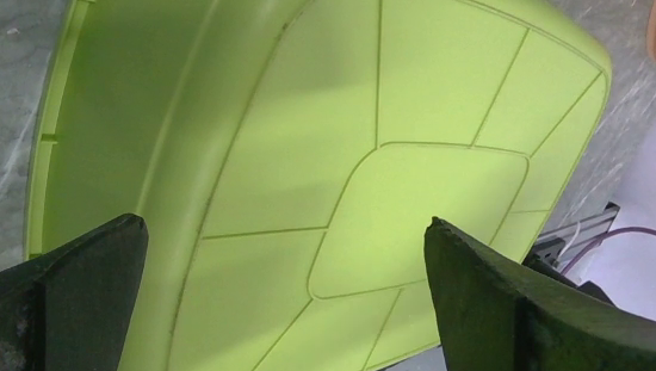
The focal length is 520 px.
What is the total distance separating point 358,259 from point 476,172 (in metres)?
0.09

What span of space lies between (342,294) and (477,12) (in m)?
0.14

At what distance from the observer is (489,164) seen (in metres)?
0.29

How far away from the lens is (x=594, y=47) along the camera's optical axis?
29.8 cm

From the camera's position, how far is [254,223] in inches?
7.61

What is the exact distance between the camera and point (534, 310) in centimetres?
8.4

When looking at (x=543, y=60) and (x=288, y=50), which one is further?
(x=543, y=60)

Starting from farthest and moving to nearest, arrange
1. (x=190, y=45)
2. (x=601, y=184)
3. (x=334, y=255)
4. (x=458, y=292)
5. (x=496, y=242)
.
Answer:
(x=601, y=184), (x=496, y=242), (x=334, y=255), (x=190, y=45), (x=458, y=292)

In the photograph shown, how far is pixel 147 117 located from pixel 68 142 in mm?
53

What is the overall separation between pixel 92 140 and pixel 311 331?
0.456 feet

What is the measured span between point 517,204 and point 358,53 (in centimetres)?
20.5

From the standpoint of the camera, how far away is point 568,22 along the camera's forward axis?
0.27 metres

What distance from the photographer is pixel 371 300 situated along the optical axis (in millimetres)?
283

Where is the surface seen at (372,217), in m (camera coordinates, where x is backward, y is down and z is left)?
(-0.242, 0.015, -0.020)

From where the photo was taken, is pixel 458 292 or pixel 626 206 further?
pixel 626 206

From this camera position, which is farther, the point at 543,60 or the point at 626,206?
the point at 626,206

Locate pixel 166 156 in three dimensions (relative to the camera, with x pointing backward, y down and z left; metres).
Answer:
(-0.164, -0.009, 0.052)

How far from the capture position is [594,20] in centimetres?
46.2

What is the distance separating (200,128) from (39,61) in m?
0.08

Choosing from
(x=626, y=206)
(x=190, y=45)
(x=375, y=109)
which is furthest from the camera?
(x=626, y=206)

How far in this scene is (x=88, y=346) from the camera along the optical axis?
10.9cm

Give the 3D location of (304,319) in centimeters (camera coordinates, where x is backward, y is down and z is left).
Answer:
(-24.8, 6.4, 1.1)

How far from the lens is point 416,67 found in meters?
0.21
